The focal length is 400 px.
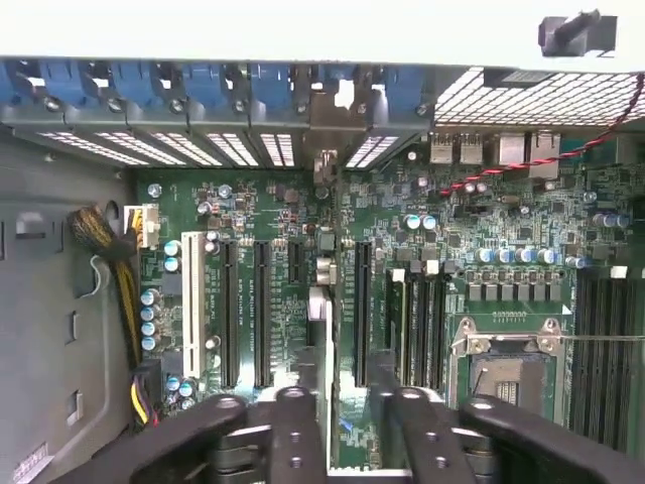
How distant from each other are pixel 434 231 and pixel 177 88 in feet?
0.565

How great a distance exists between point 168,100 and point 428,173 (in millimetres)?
162

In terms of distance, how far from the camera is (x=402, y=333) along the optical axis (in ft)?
0.795

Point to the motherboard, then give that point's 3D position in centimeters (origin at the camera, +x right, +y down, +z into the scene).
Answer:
(484,232), at (10.2, -0.9, 24.7)

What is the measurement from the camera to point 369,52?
0.092 m

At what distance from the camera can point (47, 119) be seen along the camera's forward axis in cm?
13.0

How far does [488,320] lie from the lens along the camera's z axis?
0.250 metres

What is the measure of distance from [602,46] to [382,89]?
0.061 m

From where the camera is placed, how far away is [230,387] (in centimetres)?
24.3

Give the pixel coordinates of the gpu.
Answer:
(320, 323)

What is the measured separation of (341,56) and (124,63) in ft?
0.199

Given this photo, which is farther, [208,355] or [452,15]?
[208,355]

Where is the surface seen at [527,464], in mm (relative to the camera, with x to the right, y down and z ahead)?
(47, 50, 90)

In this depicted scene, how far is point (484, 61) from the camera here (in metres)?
0.093

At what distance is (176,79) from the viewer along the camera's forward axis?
0.122 m

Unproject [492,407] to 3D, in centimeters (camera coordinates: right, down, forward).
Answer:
(4.4, 4.1, 10.1)

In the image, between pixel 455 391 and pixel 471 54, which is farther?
pixel 455 391

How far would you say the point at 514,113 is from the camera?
0.613ft

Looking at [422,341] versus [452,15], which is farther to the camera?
[422,341]
